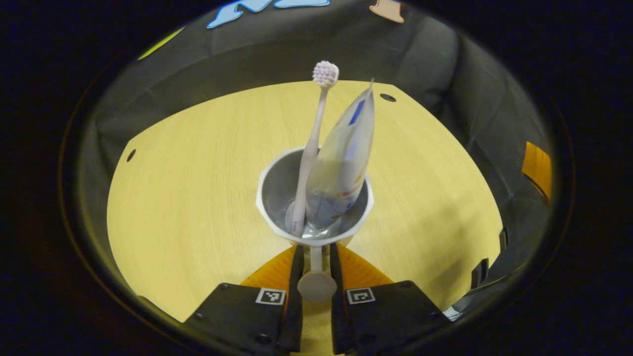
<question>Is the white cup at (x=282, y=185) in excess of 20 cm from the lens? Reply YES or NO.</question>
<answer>NO</answer>
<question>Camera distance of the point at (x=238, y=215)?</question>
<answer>approx. 20.7 cm</answer>
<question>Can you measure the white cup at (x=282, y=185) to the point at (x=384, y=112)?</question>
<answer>approx. 37.7 cm</answer>
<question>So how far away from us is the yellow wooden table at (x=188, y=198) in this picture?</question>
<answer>approx. 20.9 cm</answer>
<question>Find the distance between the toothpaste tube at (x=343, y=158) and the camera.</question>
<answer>approx. 6.2 cm</answer>
